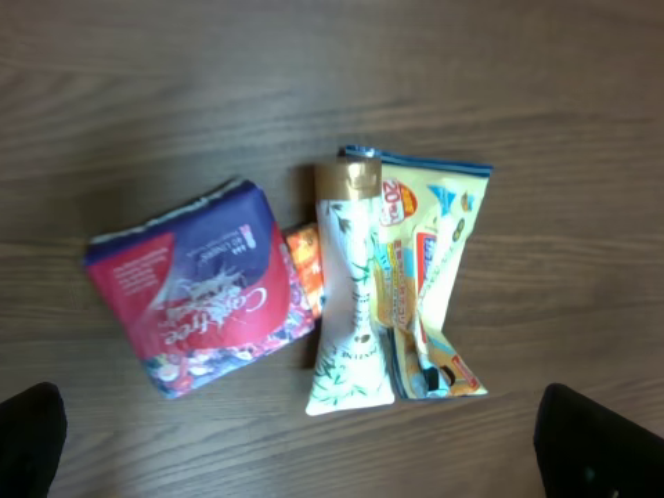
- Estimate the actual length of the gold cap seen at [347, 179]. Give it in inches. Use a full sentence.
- Physically, the gold cap seen at [347, 179] is about 1.8 inches in length.
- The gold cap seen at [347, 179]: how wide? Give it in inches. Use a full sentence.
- To grasp the gold cap seen at [347, 179], the gripper must open about 1.1 inches.
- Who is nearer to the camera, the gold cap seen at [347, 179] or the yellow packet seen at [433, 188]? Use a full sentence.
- Comparing the gold cap seen at [347, 179] and the yellow packet seen at [433, 188], the smaller distance from the camera belongs to the gold cap.
